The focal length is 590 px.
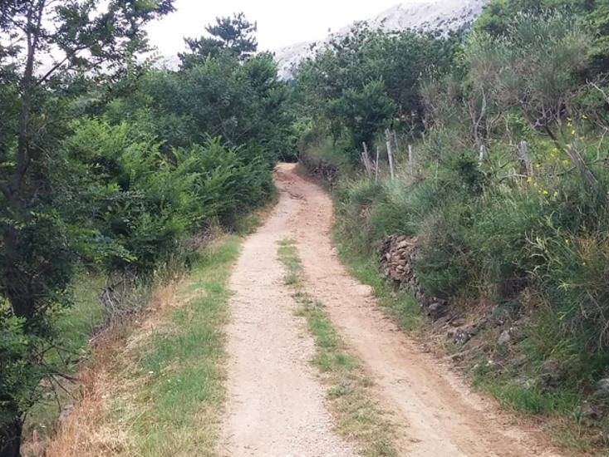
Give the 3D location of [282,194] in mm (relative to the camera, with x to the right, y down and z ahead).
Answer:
(-1047, -1663, 28528)

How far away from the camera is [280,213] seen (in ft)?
77.2

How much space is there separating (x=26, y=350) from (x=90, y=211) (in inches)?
74.7

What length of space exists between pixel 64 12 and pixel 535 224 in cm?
623

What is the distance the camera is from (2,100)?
23.8 feet

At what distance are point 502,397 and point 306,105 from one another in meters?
26.3

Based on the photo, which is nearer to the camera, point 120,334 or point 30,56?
point 30,56

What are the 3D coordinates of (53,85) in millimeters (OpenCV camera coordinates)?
(-3216, -1838, 7475)

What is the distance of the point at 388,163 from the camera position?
2027cm

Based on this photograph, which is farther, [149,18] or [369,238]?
[369,238]

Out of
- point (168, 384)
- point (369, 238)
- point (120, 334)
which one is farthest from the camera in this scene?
point (369, 238)

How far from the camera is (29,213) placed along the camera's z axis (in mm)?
6833

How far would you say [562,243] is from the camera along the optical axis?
6511 mm

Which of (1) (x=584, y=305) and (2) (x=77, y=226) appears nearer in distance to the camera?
(1) (x=584, y=305)

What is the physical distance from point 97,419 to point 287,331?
342cm

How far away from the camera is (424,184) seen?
450 inches

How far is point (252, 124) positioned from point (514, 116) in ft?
42.5

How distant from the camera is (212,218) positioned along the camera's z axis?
19148mm

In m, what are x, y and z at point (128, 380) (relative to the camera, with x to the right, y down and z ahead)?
(-2.21, 1.90, 7.34)

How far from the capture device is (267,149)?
26.5 meters

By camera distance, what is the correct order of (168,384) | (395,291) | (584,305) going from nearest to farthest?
1. (584,305)
2. (168,384)
3. (395,291)

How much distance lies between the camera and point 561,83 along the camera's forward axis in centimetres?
1376

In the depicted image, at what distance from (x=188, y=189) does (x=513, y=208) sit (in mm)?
11315
